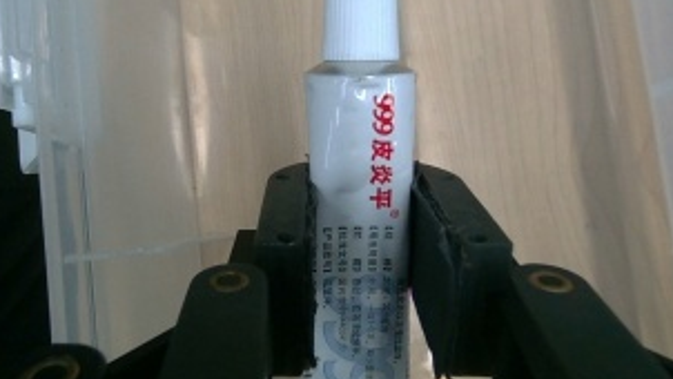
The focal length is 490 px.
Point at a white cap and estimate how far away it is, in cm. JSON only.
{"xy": [359, 14], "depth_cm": 8.7}
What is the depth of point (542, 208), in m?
0.20
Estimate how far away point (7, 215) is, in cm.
21.7
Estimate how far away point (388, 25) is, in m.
0.09
